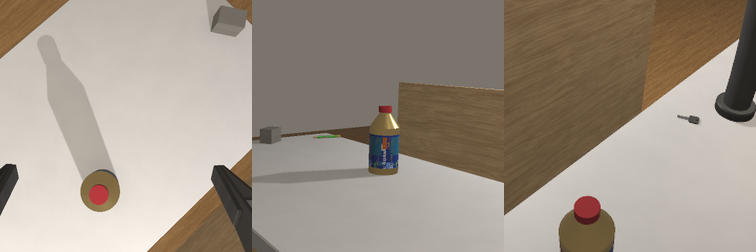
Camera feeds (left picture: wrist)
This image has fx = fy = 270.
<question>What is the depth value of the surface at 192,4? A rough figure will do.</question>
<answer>0.62 meters.</answer>
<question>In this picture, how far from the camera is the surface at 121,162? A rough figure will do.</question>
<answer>It's roughly 0.56 meters from the lens.</answer>
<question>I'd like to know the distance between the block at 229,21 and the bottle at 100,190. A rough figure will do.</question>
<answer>The distance is about 0.44 meters.</answer>
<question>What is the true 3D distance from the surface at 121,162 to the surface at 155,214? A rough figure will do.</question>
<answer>Somewhere around 0.13 meters.</answer>
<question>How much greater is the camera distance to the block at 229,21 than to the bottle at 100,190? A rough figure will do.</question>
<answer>0.16 meters farther.</answer>
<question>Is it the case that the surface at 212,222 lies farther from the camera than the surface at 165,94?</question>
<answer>Yes</answer>
